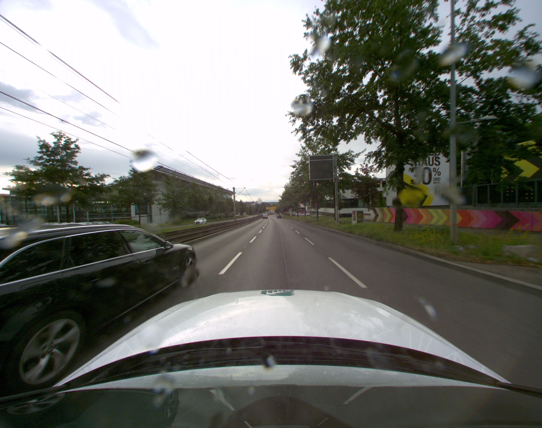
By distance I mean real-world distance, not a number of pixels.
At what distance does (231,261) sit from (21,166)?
2952 cm

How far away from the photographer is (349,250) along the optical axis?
841cm

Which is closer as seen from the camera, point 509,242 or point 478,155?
point 509,242

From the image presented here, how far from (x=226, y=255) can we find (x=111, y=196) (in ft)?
113

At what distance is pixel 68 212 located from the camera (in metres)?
24.1

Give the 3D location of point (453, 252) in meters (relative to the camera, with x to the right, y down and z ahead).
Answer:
(5.80, 1.29, 6.57)

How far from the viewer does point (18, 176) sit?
20.7 m

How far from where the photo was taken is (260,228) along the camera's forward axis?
890 inches

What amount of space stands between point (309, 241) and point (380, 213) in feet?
52.7

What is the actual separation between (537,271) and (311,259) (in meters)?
5.29

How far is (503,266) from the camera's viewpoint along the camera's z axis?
17.0ft

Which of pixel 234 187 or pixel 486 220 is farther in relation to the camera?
pixel 234 187

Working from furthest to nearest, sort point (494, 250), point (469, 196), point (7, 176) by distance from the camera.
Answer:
point (7, 176) > point (469, 196) > point (494, 250)

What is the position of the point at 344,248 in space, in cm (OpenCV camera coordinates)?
(301, 152, 883)

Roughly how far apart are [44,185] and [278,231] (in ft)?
80.3

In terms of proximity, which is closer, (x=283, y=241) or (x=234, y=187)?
(x=283, y=241)

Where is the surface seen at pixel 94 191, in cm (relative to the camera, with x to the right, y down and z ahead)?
(-2169, -252, 2443)

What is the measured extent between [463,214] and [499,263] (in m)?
9.83

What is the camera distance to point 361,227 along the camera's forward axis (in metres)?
15.2

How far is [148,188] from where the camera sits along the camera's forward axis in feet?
117

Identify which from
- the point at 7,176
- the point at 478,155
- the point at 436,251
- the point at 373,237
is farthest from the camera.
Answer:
the point at 7,176

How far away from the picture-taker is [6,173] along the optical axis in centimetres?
2198

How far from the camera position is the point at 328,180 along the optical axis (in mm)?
23078
